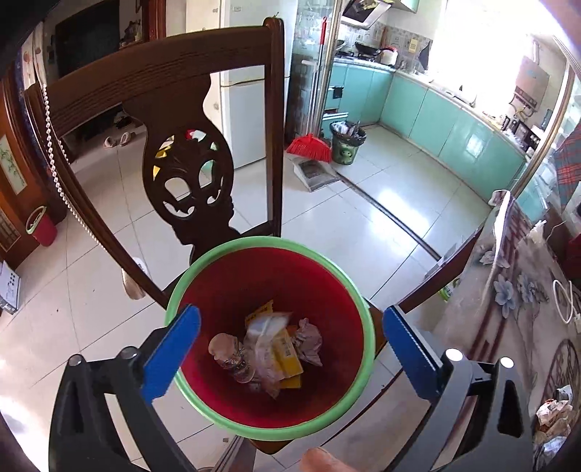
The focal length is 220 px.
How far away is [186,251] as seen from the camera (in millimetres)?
1052

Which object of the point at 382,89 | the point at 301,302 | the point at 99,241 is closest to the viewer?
the point at 99,241

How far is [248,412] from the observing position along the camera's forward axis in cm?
22.6

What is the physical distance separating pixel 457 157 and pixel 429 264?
1.533 metres

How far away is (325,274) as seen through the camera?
0.295 metres

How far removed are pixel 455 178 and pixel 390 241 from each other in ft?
4.891

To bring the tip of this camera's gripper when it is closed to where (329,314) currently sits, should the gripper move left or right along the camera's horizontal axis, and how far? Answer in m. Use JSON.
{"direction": "right", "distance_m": 0.059}

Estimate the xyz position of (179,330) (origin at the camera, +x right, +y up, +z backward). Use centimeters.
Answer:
(-5.0, -3.8, -8.5)

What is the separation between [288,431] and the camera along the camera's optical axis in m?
0.155

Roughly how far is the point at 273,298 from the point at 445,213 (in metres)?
1.658

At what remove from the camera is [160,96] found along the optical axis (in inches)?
8.68

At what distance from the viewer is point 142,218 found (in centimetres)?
114.9

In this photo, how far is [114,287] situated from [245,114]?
1.236 meters

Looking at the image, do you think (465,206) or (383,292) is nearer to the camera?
(383,292)

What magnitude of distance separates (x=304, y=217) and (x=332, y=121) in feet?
3.177

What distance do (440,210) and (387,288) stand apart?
3.088ft

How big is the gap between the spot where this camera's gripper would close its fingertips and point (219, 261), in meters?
0.179

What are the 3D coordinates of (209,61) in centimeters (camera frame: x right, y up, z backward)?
(-12.2, 27.2, -23.1)

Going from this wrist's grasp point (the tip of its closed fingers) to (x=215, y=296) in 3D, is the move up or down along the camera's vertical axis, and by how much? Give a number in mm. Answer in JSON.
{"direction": "down", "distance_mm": 42}

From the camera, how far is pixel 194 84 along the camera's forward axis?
0.799ft

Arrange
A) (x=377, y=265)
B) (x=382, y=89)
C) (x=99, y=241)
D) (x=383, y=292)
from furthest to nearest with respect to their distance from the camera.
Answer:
(x=382, y=89), (x=377, y=265), (x=383, y=292), (x=99, y=241)

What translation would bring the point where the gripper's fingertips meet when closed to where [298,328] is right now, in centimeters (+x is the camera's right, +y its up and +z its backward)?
(1.3, -12.2, -27.3)

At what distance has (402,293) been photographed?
101.9 centimetres

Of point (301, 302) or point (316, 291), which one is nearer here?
point (316, 291)

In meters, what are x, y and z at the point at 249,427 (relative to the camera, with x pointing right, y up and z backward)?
(-0.040, -0.174, -0.158)

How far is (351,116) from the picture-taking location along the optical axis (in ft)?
6.181
